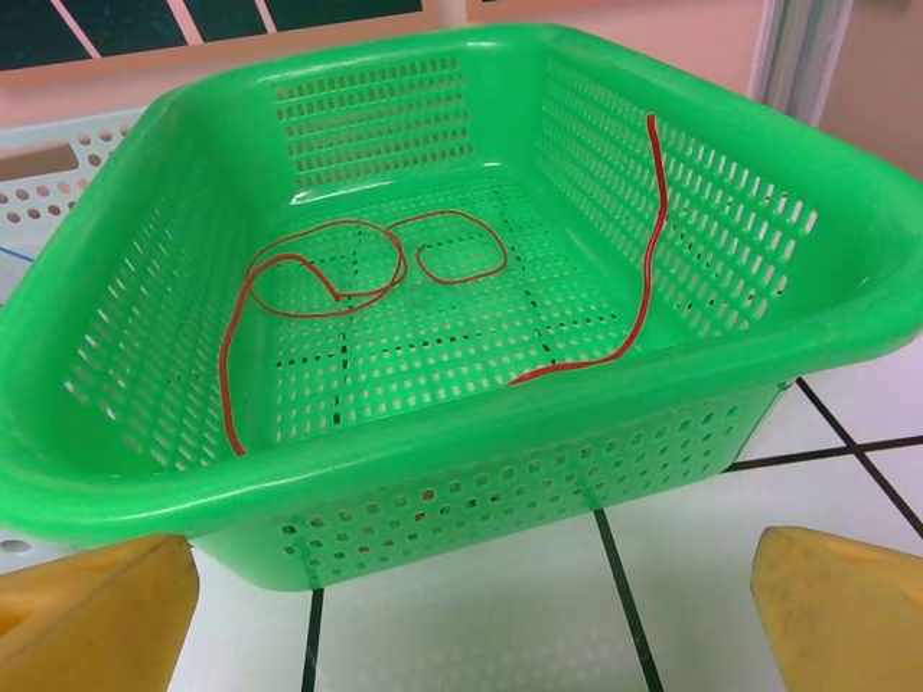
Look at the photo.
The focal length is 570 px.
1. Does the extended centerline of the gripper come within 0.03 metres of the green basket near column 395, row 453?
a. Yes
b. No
a. Yes
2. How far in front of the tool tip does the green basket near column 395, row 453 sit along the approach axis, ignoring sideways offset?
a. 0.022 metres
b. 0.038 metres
a. 0.022 metres
